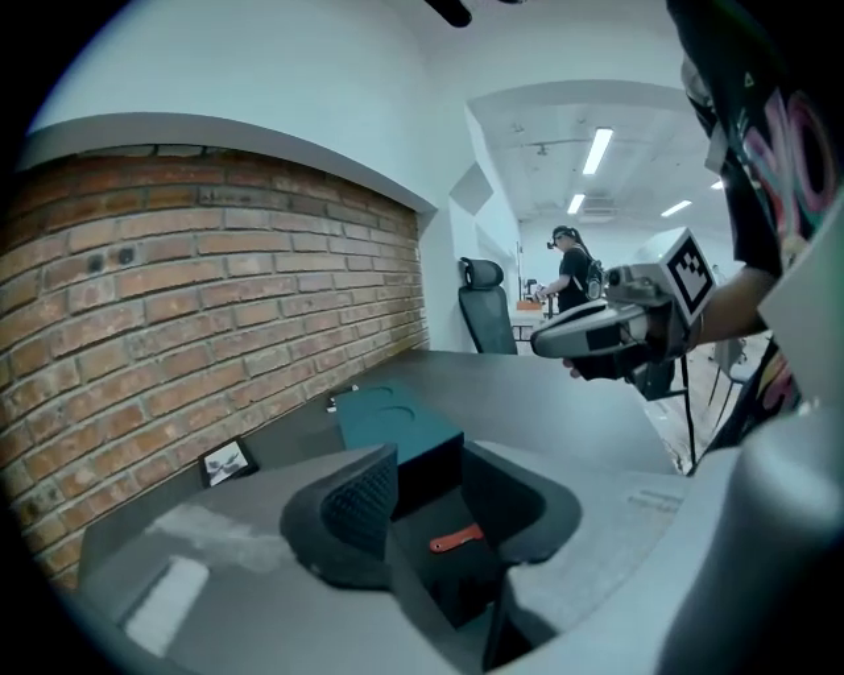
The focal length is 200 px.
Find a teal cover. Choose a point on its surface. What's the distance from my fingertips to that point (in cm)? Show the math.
Where the fingertips would meet: pixel (441, 432), depth: about 11.0 cm
Teal cover: pixel (385, 413), depth: about 31.5 cm
Forward = object depth - fingertip depth = 31.5 - 11.0 = 20.5 cm
Right of the fingertips: about -7.8 cm
Down from the fingertips: about 6.6 cm
Total distance = sqrt(forward^2 + right^2 + down^2) = sqrt(20.5^2 + (-7.8)^2 + 6.6^2) = 22.9 cm
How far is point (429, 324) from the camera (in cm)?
105.3
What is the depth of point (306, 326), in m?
0.491
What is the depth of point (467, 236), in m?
1.030
